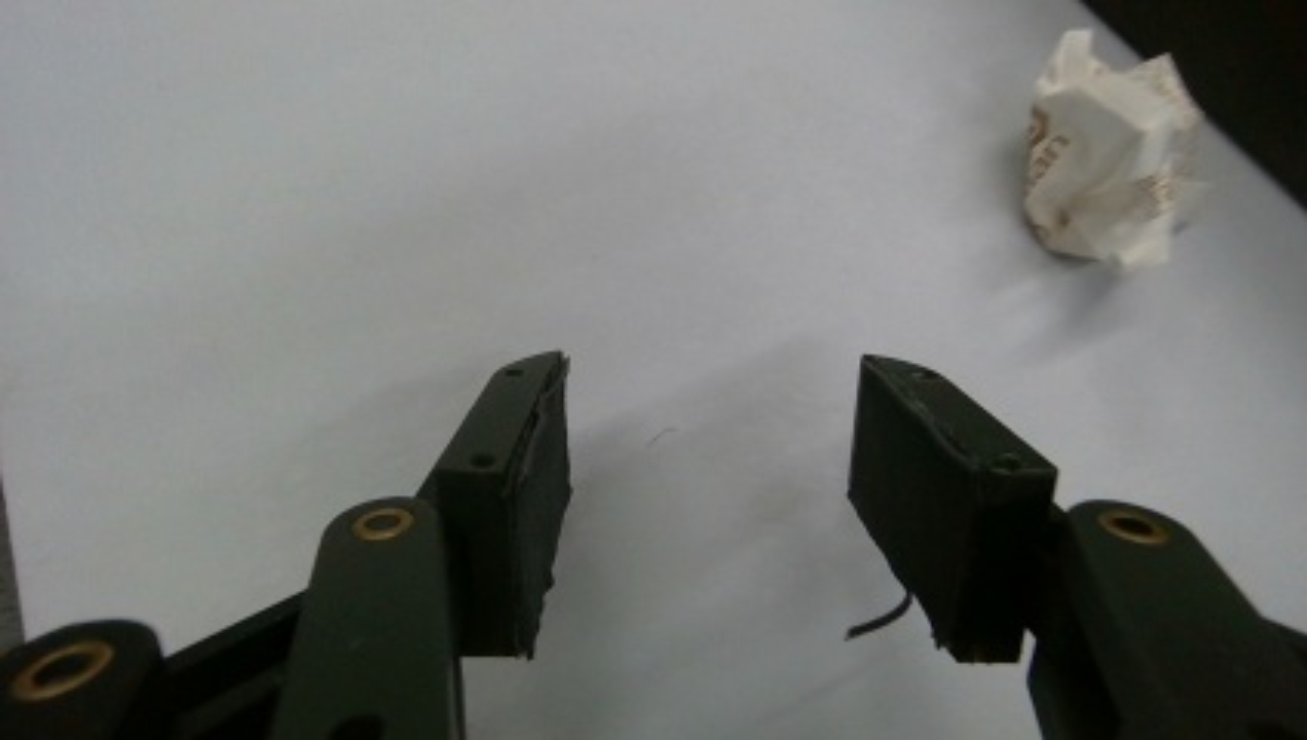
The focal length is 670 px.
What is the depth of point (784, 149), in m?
0.146
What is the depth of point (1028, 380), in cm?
12.9
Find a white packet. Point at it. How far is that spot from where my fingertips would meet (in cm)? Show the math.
Where the fingertips would meet: at (710, 414), depth ~ 11.4 cm
White packet: at (1114, 192), depth ~ 12.2 cm
Forward = object depth - fingertip depth = 12.2 - 11.4 = 0.8 cm
Right of the fingertips ~ 7.5 cm
Down from the fingertips ~ -4.0 cm
Distance = sqrt(forward**2 + right**2 + down**2) = sqrt(0.8**2 + 7.5**2 + (-4.0)**2) = 8.5 cm
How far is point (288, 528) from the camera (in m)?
0.115
